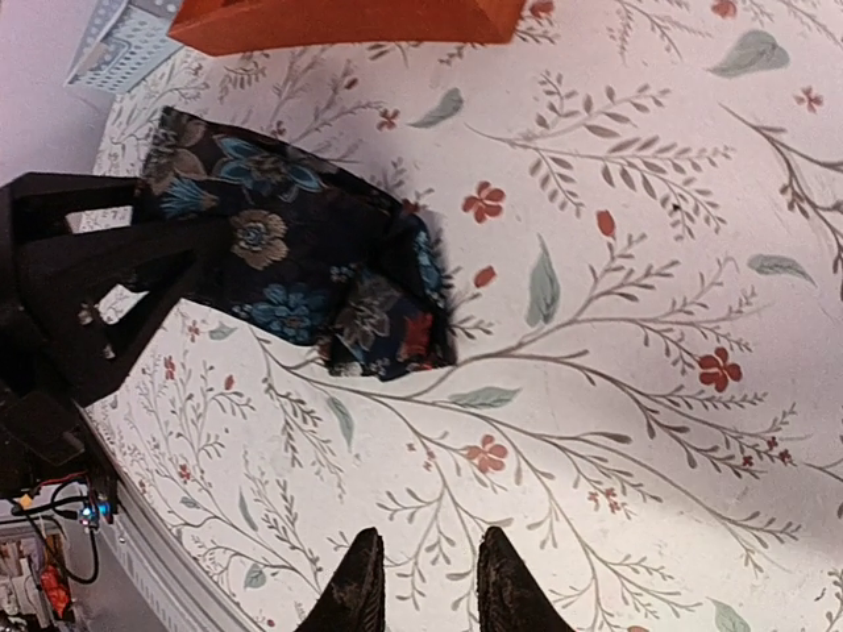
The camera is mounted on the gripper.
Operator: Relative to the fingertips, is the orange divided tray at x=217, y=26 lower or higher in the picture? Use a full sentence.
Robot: In the picture, the orange divided tray at x=217, y=26 appears higher than the fingertips.
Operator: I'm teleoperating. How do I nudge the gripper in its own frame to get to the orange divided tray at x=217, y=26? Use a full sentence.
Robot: Measured from the fingertips in the tool frame, the orange divided tray at x=217, y=26 lies 13.3 centimeters left, 15.7 centimeters up and 22.4 centimeters forward.
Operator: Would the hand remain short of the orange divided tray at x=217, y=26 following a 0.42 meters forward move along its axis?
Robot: no
